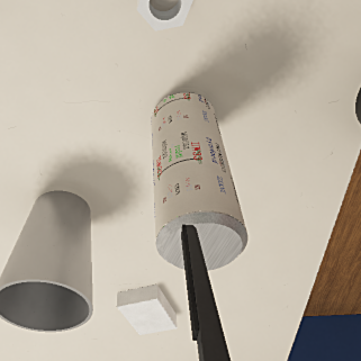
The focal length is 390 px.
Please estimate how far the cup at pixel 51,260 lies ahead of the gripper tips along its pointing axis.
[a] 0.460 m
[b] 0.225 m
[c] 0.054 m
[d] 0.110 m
d
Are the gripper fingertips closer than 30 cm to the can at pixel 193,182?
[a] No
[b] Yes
b
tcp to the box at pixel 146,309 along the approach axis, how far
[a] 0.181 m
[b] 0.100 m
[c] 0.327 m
a
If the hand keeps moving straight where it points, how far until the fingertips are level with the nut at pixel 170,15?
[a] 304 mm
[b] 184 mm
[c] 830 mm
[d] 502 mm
b
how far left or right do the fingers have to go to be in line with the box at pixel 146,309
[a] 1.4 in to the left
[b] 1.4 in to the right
b
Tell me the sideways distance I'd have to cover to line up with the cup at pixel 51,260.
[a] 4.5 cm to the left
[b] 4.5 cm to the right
a
